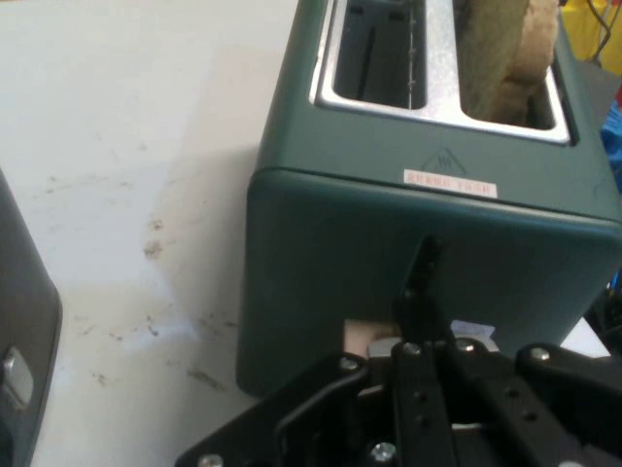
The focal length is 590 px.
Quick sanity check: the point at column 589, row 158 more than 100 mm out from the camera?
yep

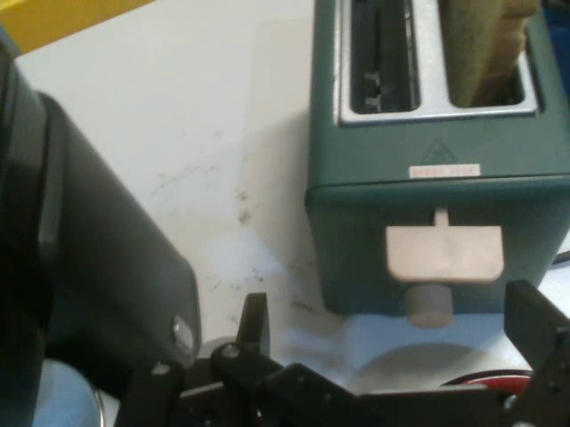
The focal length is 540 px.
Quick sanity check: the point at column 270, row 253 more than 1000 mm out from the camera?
nope

